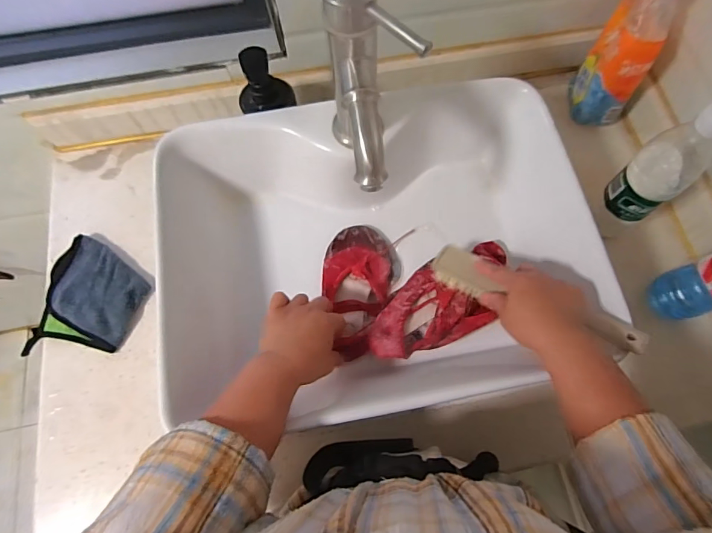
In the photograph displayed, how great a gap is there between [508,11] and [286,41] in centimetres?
30.9

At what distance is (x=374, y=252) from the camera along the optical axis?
55.2cm

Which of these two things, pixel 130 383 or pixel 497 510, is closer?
pixel 497 510

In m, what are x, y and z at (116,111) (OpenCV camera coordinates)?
(-0.335, -0.219, 0.623)

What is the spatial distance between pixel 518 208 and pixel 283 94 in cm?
33.5

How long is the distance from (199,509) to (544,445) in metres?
0.385

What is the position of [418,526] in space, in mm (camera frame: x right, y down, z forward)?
(35, 143, 228)

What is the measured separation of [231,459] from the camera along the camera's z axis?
32.8 centimetres

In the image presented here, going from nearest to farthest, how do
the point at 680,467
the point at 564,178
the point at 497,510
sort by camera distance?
1. the point at 497,510
2. the point at 680,467
3. the point at 564,178

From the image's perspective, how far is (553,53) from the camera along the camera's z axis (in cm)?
66.1

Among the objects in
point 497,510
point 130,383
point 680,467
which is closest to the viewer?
point 497,510

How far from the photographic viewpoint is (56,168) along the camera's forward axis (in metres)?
0.651

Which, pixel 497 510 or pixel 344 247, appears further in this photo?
pixel 344 247

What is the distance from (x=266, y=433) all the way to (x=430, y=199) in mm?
369

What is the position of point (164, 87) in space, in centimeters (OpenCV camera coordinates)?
(-26.2, -24.8, 60.5)

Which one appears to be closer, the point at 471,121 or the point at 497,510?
the point at 497,510

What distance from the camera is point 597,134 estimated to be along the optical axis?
61.5cm

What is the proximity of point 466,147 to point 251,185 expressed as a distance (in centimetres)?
29.4

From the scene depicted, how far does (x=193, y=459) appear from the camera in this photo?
0.323 m

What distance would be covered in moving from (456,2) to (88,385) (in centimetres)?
67.5

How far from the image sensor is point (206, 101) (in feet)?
2.049

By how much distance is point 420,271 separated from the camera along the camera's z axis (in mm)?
528

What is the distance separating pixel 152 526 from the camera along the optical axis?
289 millimetres
